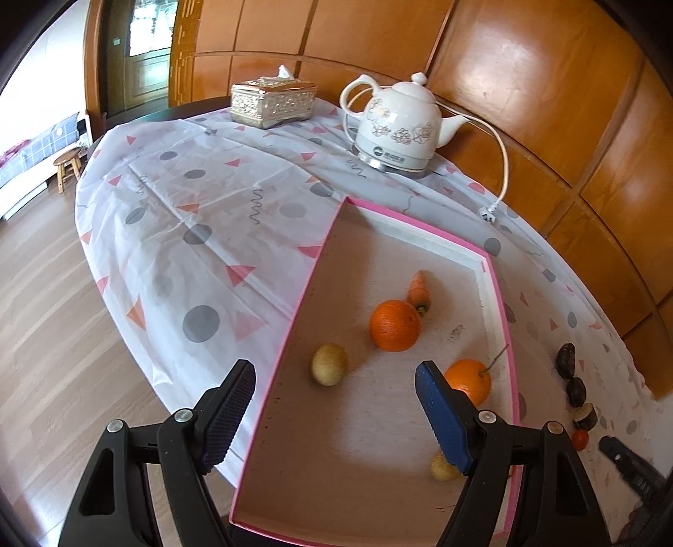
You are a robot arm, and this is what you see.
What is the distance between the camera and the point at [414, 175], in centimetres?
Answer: That's 42.9 cm.
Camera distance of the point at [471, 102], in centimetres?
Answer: It's about 36.1 cm away.
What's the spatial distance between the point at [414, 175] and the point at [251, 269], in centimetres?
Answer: The distance is about 36.3 cm.
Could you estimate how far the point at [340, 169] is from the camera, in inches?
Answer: 14.6 in or so.
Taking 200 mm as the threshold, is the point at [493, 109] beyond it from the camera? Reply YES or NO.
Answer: YES
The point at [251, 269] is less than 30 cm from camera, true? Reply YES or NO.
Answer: YES
